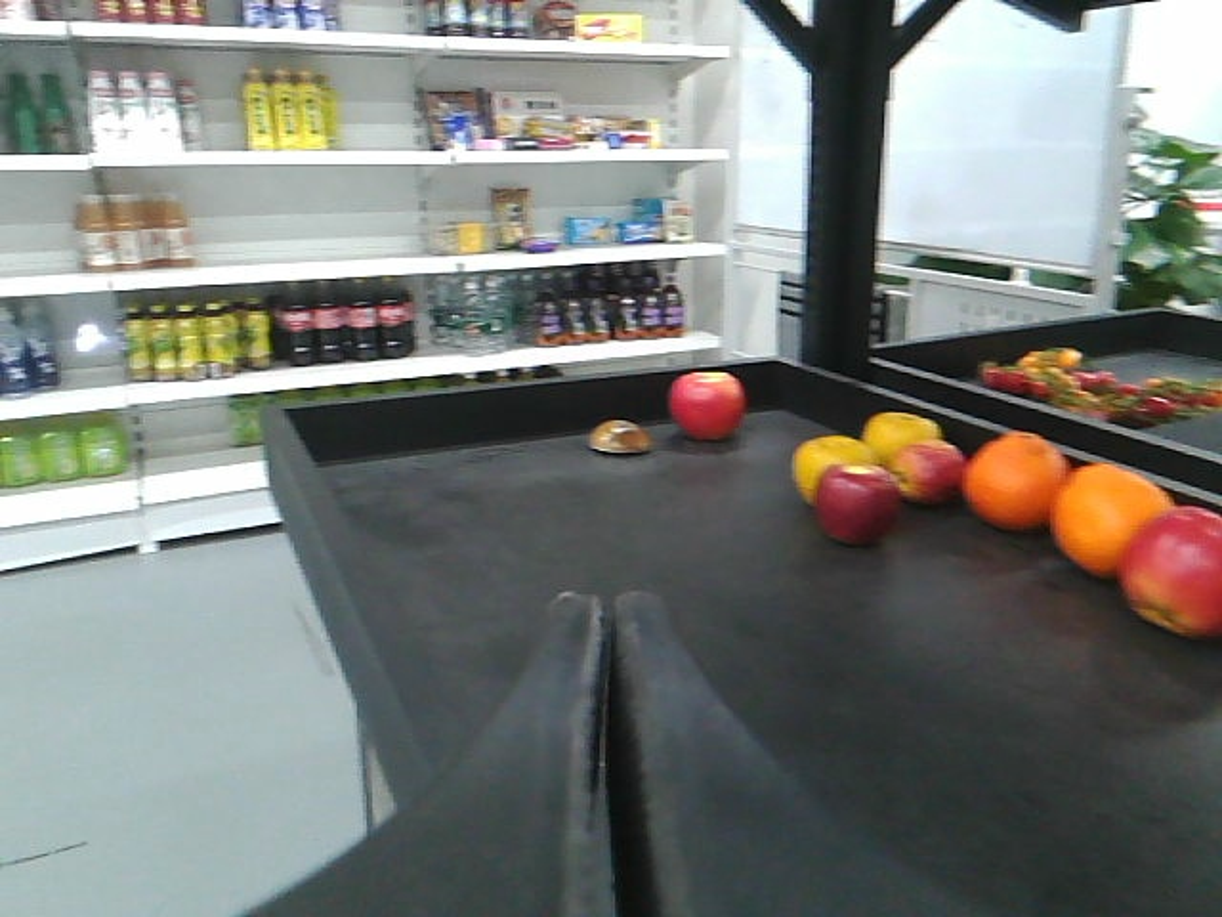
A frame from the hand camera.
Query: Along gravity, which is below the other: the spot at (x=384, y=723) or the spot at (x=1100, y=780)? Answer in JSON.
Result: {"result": "spot at (x=1100, y=780)"}
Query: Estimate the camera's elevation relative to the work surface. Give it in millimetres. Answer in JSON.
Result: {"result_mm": 381}
